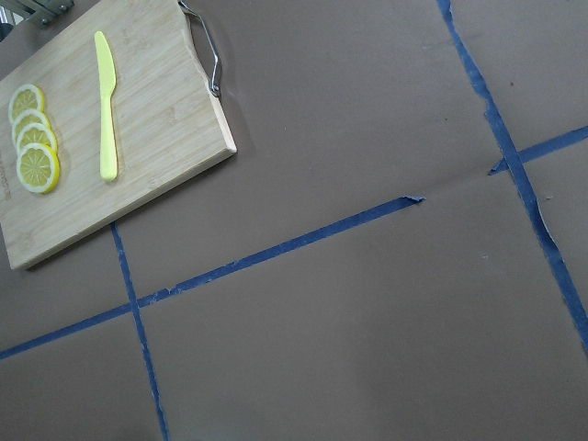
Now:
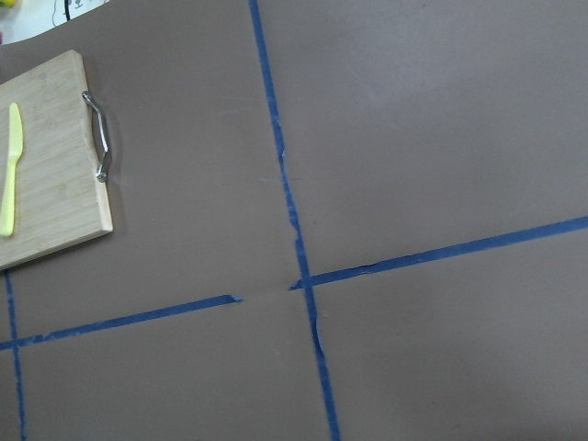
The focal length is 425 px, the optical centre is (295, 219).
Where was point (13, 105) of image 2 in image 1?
[98, 34]
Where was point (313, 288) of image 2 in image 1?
[525, 165]
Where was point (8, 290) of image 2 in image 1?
[118, 246]
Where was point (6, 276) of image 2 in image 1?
[114, 229]
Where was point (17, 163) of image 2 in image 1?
[112, 97]
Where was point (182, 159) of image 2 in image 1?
[313, 48]
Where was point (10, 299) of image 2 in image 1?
[122, 255]
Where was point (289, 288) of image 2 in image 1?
[489, 172]
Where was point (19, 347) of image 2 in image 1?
[140, 308]
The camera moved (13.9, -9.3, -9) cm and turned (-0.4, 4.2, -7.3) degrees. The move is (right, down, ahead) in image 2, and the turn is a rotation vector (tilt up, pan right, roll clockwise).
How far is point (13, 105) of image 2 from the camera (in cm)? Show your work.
Same point in image 1: (98, 34)
Lens distortion: small
With the camera's turn undone = (98, 34) rotated by (0.4, -4.2, 7.3) degrees = (85, -3)
Parallax in y = -3 - 105 = -108 px
Pixels from centre = -3 - 219 = -222 px
Depth = (focal length * move down - pixels from centre * move ahead) / parallax = (425 * (-9.3) - (-222) * (-9)) / (-108) = (-3952.5 - 1998) / (-108) = -5950.5 / (-108) = 55.1 cm
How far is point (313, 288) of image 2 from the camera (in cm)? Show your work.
Same point in image 1: (525, 165)
Lens distortion: small
With the camera's turn undone = (525, 165) rotated by (0.4, -4.2, 7.3) degrees = (491, 191)
Parallax in x = 491 - 313 = 178 px
Pixels from centre = 491 - 295 = 196 px
Depth = (focal length * move right - pixels from centre * move ahead) / parallax = (425 * 13.9 - 196 * (-9)) / 178 = (5907.5 - (-1764)) / 178 = 7671.5 / 178 = 43.1 cm
